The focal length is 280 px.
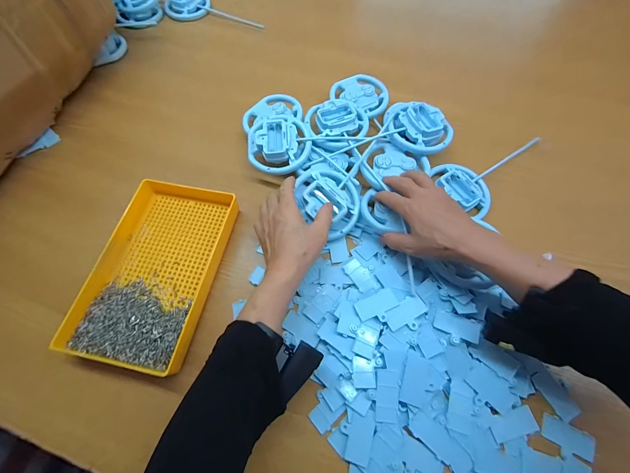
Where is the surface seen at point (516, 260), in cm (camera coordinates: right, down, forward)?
(20.1, 2.4, 28.3)

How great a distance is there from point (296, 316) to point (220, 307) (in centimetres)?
10.7

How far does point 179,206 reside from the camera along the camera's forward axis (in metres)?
0.440

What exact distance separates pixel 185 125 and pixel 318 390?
49.0 centimetres

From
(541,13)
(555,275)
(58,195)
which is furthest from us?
(541,13)

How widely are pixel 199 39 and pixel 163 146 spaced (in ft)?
1.001

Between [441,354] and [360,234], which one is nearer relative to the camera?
[441,354]

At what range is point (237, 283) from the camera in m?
0.403

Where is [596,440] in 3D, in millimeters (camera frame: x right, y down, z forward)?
(313, 227, 315)

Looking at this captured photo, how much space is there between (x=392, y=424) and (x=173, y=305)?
0.302 m

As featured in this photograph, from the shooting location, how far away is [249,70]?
57.0 centimetres

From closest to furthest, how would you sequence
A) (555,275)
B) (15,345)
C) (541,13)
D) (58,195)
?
1. (555,275)
2. (15,345)
3. (58,195)
4. (541,13)

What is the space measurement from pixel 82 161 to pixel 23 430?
0.395 metres

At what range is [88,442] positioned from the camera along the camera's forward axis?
0.338 m

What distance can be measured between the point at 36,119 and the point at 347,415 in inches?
26.63

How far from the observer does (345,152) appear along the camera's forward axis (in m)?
0.462

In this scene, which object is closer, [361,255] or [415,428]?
[415,428]

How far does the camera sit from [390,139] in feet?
1.482

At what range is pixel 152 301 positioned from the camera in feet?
1.220

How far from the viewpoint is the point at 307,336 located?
0.360 meters

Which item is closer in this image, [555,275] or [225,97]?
[555,275]

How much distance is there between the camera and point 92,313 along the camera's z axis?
360 millimetres

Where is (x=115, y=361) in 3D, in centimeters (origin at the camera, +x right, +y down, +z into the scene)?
(-23.4, 14.7, 33.2)
